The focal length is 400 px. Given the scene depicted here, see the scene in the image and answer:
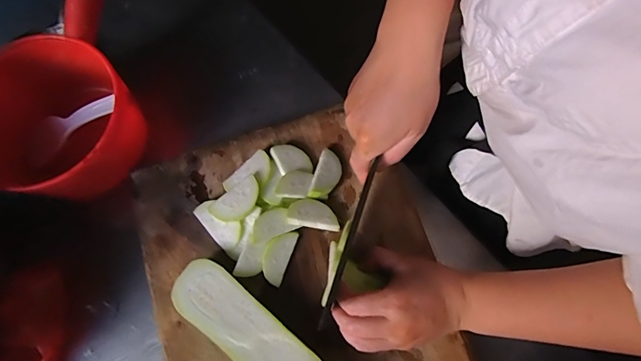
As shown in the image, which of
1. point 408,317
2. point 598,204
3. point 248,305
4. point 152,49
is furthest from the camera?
point 152,49

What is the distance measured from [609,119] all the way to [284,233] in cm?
32.5

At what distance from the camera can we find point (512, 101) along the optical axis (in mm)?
290

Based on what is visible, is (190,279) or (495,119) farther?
(190,279)

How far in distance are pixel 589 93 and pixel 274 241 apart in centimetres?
32.8

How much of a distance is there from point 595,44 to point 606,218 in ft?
0.39

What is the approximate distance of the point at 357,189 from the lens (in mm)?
471

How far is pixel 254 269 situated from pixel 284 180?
104 mm

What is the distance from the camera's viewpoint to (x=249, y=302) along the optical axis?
42.1cm

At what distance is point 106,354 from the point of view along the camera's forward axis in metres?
0.46

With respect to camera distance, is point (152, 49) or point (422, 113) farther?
point (152, 49)

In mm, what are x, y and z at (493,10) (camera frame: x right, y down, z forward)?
(105, -103, 239)

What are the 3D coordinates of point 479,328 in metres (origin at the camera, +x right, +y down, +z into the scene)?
(0.152, 0.142, 0.379)

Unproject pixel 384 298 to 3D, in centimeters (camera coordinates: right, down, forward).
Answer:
(5.9, 10.9, 36.7)

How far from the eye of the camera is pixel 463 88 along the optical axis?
1.322 ft

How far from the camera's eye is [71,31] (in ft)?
1.51

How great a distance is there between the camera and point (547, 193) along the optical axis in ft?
0.93

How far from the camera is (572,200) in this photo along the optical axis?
10.44 inches

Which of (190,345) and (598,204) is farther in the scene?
(190,345)

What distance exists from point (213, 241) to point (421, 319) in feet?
0.80

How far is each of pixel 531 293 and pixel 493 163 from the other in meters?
0.13

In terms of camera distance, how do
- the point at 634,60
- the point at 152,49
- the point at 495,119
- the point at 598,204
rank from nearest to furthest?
the point at 634,60, the point at 598,204, the point at 495,119, the point at 152,49

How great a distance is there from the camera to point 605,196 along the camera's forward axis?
23.7 centimetres
